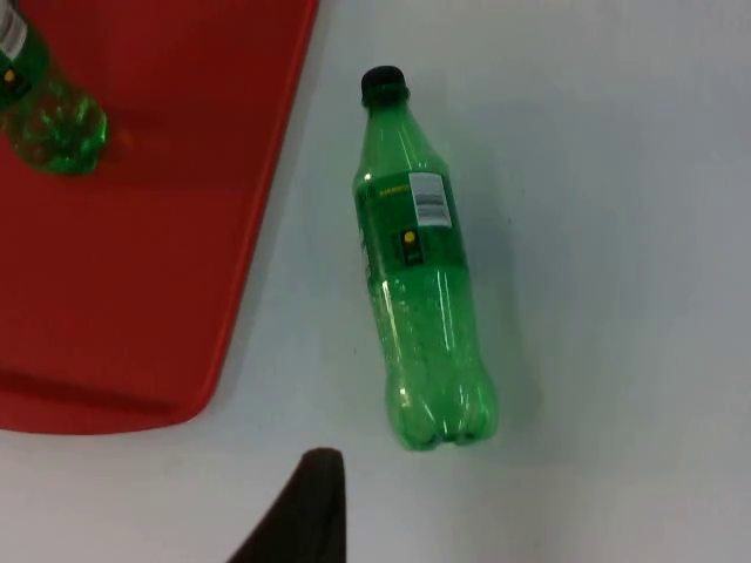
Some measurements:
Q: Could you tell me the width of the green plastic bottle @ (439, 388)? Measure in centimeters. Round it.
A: 6 centimetres
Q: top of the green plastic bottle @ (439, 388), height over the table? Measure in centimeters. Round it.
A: 6 centimetres
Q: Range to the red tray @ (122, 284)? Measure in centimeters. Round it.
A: 47 centimetres
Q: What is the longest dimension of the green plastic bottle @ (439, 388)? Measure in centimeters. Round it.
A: 24 centimetres
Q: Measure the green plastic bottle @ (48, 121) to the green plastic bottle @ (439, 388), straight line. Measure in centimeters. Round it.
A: 29 centimetres
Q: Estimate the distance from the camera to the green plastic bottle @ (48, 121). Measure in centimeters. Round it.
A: 44 centimetres
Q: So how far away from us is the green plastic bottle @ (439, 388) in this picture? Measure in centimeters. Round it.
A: 39 centimetres
